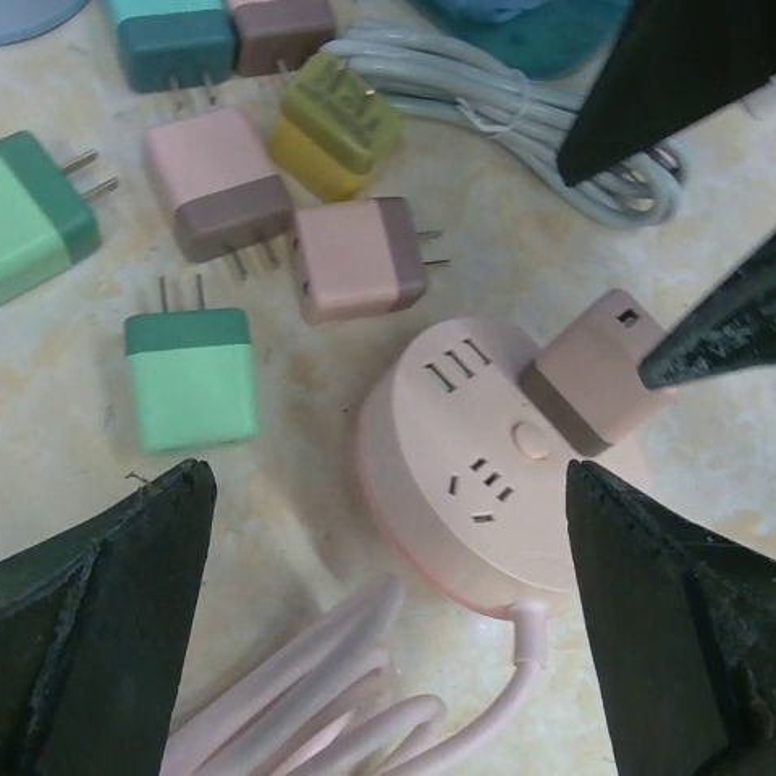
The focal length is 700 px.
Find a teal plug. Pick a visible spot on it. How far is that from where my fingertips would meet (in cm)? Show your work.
Where the fingertips would meet: at (388, 479), depth ≈ 14.9 cm
Teal plug: at (173, 33), depth ≈ 25.5 cm
Ahead = object depth − fingertip depth = 25.5 − 14.9 = 10.6 cm
Right of the fingertips ≈ -7.9 cm
Down from the fingertips ≈ -15.0 cm
Total distance = √(ahead² + right² + down²) = √(10.6² + (-7.9)² + (-15.0)²) = 20.0 cm
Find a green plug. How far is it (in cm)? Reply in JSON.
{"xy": [7, 219], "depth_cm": 22.1}
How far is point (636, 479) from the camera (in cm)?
27.2
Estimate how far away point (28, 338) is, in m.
0.24
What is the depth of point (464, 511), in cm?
21.4
